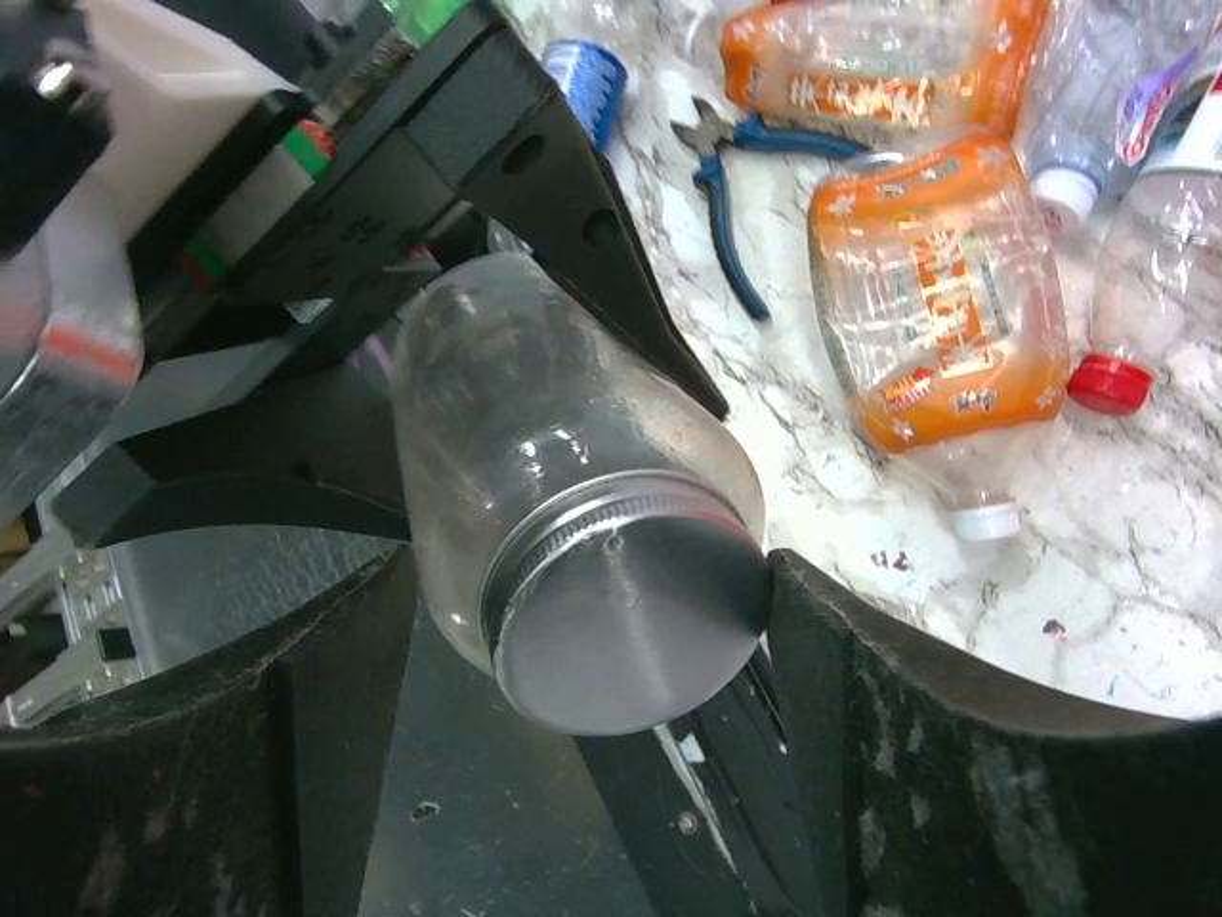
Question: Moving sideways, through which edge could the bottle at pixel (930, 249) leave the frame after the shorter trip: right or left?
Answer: right

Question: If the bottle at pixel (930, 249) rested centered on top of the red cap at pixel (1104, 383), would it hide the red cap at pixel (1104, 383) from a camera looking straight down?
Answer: yes

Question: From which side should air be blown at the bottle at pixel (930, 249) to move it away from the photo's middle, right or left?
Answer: left

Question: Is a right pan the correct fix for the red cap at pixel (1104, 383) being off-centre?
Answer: yes

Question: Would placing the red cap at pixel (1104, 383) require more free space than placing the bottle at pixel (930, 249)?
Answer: no

